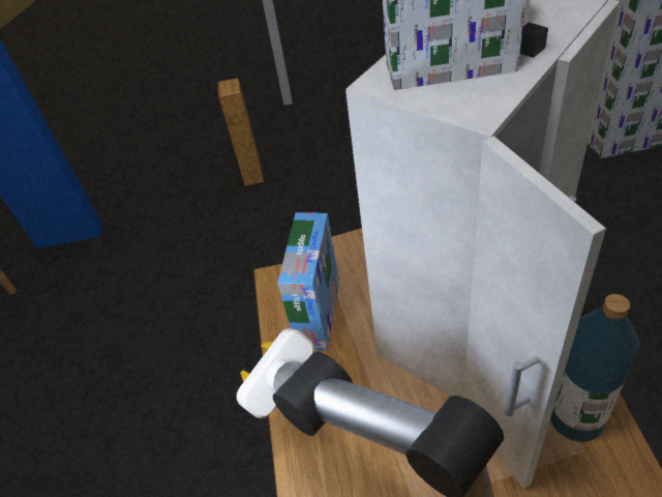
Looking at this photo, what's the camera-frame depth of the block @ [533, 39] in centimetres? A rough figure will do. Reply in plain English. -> Around 72 cm.
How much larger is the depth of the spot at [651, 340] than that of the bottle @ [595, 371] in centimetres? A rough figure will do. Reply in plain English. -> 94 cm farther.
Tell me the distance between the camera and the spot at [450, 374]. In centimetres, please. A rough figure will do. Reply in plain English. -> I'd say 103 cm.
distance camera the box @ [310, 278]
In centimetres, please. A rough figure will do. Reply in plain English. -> I'd say 104 cm.
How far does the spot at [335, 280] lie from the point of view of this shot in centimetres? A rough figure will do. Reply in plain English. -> The spot at [335, 280] sits about 125 cm away.
